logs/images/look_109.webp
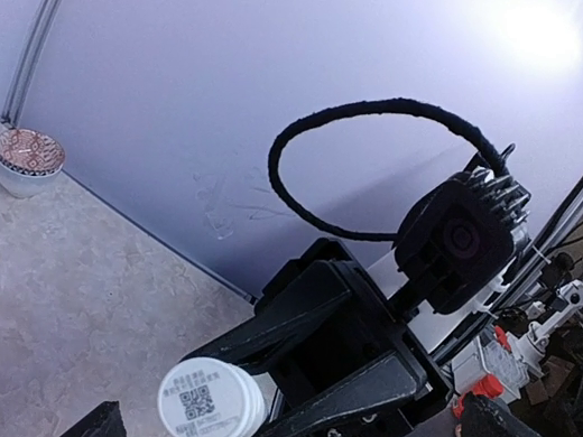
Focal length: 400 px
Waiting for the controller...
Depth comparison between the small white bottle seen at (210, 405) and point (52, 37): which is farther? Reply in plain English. When the small white bottle seen at (210, 405) and point (52, 37) are compared by camera distance, the farther is point (52, 37).
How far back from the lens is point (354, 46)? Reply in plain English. Point (354, 46) lies at roughly 57.9 cm from the camera.
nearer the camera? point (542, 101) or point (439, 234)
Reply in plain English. Between point (439, 234) and point (542, 101), the nearer to the camera turns out to be point (439, 234).
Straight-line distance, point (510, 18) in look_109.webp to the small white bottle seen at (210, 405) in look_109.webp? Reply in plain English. A straight line from point (510, 18) in look_109.webp to the small white bottle seen at (210, 405) in look_109.webp would be 67.9 cm long.
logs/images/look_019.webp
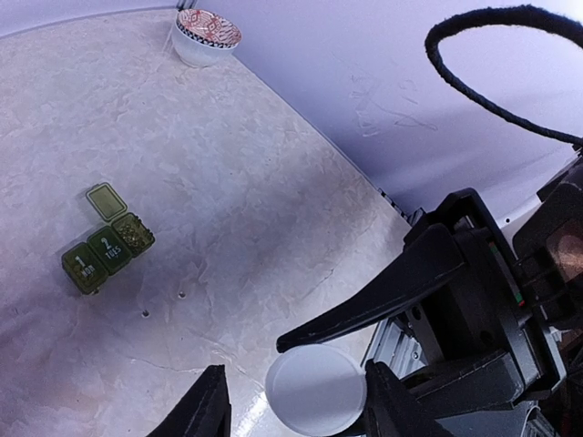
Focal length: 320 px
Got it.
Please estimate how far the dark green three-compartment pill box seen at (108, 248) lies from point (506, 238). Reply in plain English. Going straight from the dark green three-compartment pill box seen at (108, 248) to point (506, 238) covers 28.8 cm.
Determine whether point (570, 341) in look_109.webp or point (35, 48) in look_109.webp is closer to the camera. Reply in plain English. Between point (570, 341) in look_109.webp and point (35, 48) in look_109.webp, the one more in the foreground is point (35, 48) in look_109.webp.
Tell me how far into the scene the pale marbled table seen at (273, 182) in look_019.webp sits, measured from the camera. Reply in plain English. The estimated depth of the pale marbled table seen at (273, 182) in look_019.webp from the camera is 45.1 cm.
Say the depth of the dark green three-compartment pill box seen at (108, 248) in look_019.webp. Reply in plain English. Looking through the camera, the dark green three-compartment pill box seen at (108, 248) in look_019.webp is about 25.1 cm away.
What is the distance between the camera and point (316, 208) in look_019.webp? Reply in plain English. Measured from the camera, point (316, 208) in look_019.webp is 47.1 cm away.
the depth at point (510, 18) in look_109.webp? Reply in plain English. The distance between the lens and point (510, 18) in look_109.webp is 51.8 cm.
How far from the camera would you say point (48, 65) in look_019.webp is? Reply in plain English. Seen from the camera, point (48, 65) in look_019.webp lies at a depth of 32.9 cm.
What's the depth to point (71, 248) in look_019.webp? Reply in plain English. Relative to the camera, point (71, 248) in look_019.webp sits at a depth of 23.1 cm.
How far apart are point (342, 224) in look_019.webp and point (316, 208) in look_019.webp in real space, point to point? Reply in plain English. In the real scene, point (342, 224) in look_019.webp and point (316, 208) in look_019.webp are separated by 5.0 cm, point to point.
